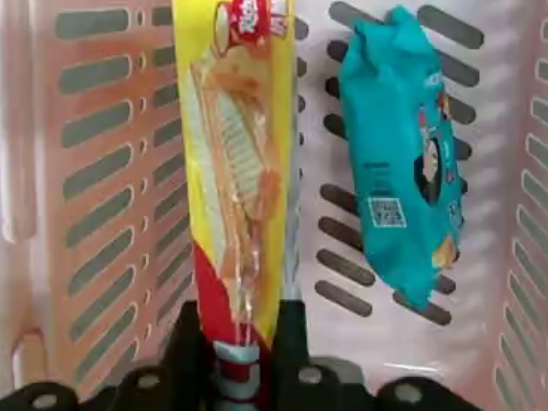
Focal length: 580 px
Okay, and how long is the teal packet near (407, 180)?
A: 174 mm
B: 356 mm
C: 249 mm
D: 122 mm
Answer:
D: 122 mm
